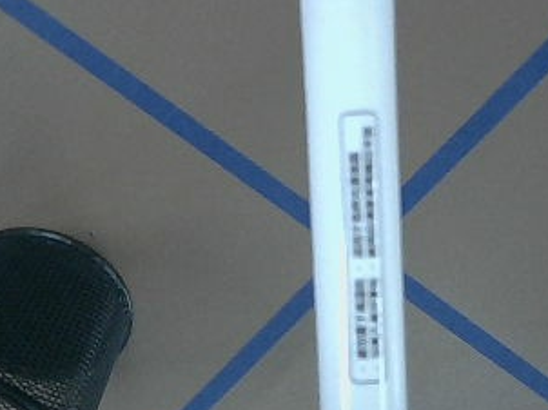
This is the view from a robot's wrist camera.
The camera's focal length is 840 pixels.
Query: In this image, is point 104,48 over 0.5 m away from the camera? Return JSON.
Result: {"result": false}
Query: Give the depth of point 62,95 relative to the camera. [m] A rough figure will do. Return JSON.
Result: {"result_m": 0.34}
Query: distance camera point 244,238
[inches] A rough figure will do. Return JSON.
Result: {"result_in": 14}
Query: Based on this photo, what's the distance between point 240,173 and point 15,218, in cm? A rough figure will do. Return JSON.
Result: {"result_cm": 10}
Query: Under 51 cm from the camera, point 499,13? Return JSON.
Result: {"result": true}
